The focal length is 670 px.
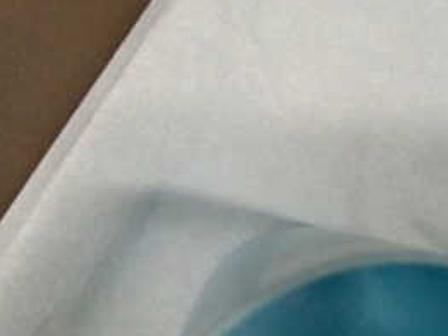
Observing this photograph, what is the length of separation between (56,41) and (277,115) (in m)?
0.06

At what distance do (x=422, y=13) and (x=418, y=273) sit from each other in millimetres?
70

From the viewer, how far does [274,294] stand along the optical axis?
14.9cm

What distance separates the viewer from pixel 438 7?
177 millimetres

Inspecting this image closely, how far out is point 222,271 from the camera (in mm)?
175

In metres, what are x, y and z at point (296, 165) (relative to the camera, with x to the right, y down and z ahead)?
(0.019, -0.001, 0.178)

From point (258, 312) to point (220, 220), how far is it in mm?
26

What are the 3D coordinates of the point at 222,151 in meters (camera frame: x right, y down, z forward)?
(0.000, -0.004, 0.176)

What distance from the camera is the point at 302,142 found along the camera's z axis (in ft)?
0.58

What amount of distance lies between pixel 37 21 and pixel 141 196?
2.06 inches

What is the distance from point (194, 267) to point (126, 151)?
3.6 centimetres

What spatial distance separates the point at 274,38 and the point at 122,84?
0.04 meters

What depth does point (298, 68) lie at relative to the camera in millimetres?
176

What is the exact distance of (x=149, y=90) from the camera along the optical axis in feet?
0.57

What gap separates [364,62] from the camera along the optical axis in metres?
0.18

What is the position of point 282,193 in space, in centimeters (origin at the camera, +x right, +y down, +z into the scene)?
(1.6, 0.7, 17.8)

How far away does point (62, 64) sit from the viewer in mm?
174

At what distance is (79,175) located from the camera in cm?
17.4
